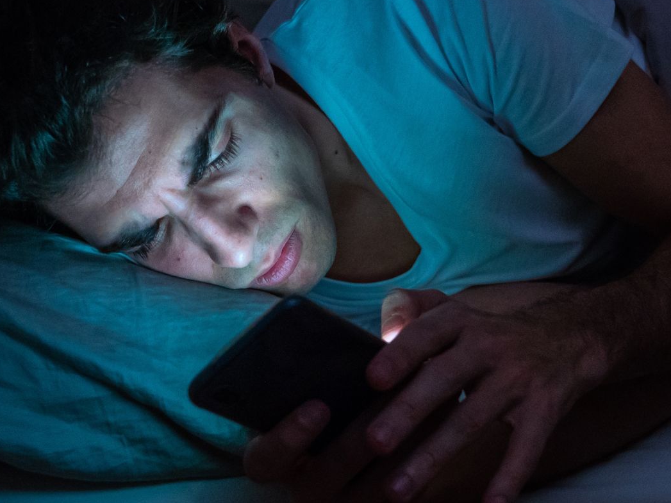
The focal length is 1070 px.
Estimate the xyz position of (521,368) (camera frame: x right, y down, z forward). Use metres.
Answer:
(0.13, 0.08, 0.73)

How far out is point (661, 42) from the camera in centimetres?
114

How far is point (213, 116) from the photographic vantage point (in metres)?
0.93

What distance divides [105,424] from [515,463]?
325mm

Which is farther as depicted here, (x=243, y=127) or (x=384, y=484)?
(x=243, y=127)

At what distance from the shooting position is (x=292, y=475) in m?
0.76

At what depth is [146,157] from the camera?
0.90 metres

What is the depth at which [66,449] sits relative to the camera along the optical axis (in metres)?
0.83

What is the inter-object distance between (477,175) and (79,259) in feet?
1.22

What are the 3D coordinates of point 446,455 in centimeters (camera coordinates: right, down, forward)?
(7, 13, 68)

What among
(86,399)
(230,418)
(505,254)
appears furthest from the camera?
(505,254)

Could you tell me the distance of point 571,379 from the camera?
29.8 inches

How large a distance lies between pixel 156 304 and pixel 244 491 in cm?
16

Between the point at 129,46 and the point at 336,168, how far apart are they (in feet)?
0.81

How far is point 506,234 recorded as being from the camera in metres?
1.04

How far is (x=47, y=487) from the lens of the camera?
874 mm

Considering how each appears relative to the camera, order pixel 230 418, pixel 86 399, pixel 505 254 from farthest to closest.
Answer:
1. pixel 505 254
2. pixel 86 399
3. pixel 230 418

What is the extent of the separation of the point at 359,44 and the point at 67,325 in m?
0.39

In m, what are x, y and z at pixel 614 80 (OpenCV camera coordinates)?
(0.25, -0.15, 0.94)

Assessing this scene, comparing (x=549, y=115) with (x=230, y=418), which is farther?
(x=549, y=115)

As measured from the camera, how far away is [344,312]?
3.42 feet

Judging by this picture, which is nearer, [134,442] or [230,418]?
[230,418]

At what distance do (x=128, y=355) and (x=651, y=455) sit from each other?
17.4 inches
